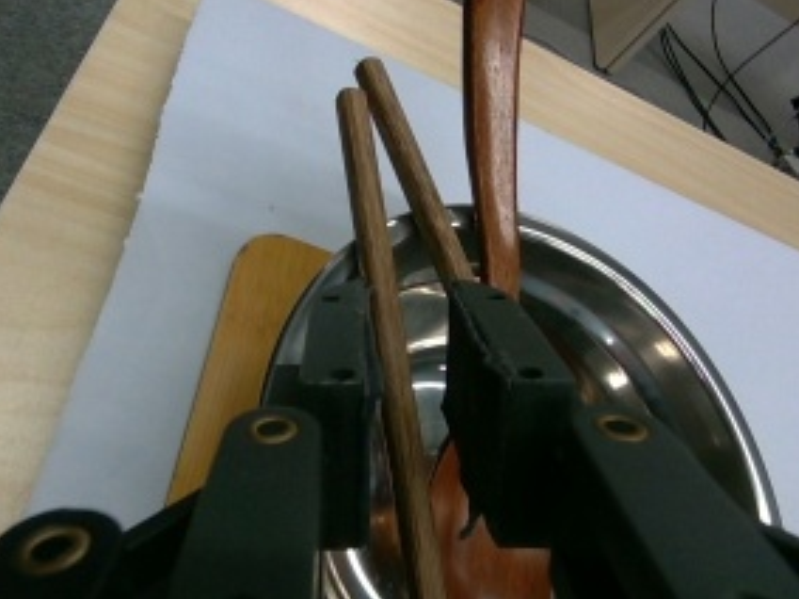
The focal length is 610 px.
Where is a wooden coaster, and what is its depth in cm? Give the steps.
Pixel: (241, 317)
Opposite edges: (167, 491), (291, 237)
Size in pixels = sqrt((291 - 167)**2 + (491 - 237)**2) = 283 px
True size ~ 7.9 cm
Depth = focal length * true size / size in pixels = 610 * 7.9 / 283 = 17.0 cm
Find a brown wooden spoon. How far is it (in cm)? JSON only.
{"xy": [492, 89], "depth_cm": 15.1}
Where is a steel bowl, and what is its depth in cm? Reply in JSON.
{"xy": [662, 360], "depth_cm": 17.0}
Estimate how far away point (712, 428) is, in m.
0.164
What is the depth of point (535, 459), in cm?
7.8
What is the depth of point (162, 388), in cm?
15.7
